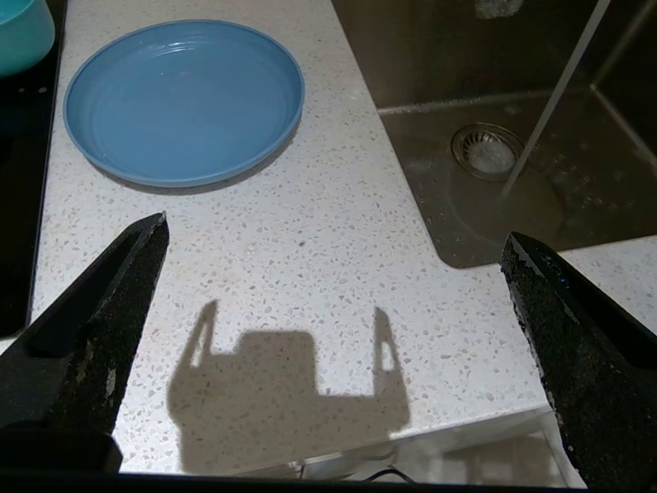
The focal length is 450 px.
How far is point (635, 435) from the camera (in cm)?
7.3
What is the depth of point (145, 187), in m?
0.355
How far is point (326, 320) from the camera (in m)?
0.300
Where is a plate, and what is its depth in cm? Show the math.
Pixel: (183, 99)
Edges: (63, 104), (302, 104)
Apparent size = 302 − 63 = 239 px
Physical size ≈ 19.7 cm
Depth = focal length × physical size ÷ apparent size = 450 × 19.7 ÷ 239 = 37.1 cm
